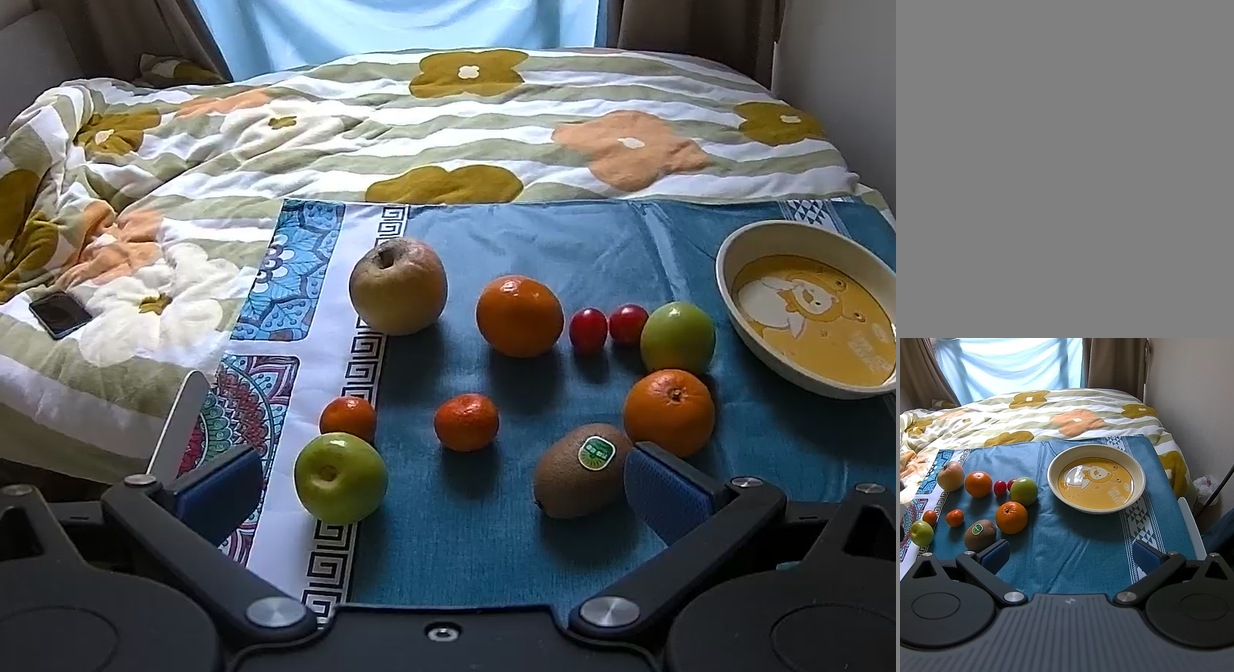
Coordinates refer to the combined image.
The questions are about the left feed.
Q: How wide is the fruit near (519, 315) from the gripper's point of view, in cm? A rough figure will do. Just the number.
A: 6
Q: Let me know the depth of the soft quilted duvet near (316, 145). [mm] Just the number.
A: 1088
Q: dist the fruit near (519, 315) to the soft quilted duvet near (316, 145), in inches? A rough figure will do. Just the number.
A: 33
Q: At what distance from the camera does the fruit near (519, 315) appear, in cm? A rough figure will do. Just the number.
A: 38
